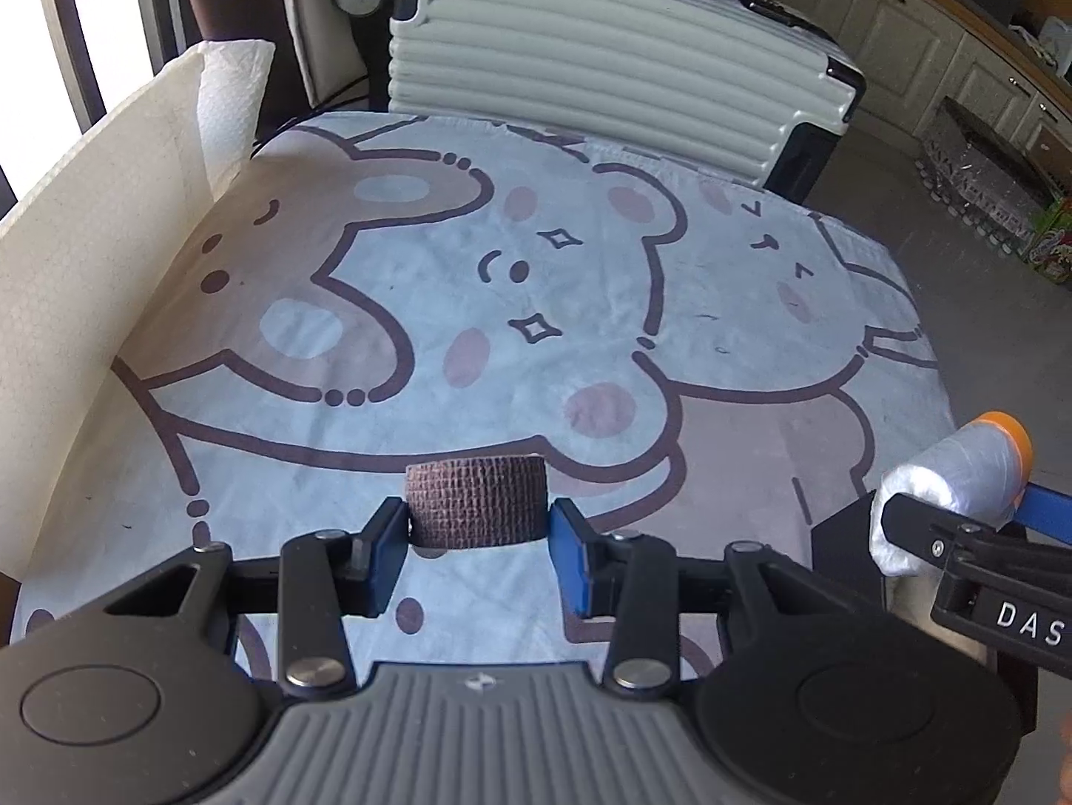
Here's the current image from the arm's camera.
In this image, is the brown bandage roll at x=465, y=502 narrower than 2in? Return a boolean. true
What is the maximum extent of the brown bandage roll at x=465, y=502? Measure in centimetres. about 4cm
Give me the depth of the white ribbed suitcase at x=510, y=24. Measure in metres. about 0.44m
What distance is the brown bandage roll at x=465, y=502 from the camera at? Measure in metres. about 0.14m
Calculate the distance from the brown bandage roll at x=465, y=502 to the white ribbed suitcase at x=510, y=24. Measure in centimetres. about 47cm
